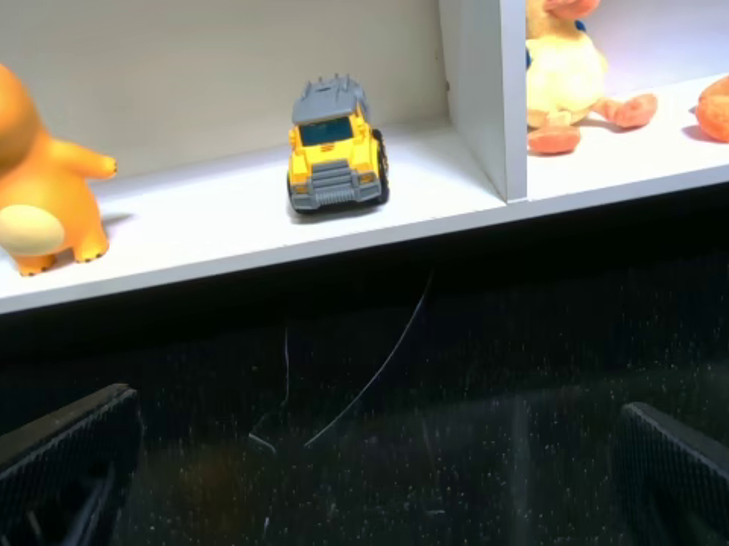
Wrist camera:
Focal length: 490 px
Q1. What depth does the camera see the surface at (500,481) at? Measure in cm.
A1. That's 24.5 cm.

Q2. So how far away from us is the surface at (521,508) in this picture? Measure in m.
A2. Approximately 0.231 m.

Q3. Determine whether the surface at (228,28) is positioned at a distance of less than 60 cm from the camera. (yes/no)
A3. yes

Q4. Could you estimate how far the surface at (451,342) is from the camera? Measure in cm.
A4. Approximately 33.6 cm.

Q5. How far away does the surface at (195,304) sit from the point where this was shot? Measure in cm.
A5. 43.8 cm, roughly.

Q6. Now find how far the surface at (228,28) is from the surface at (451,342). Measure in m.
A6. Approximately 0.307 m.

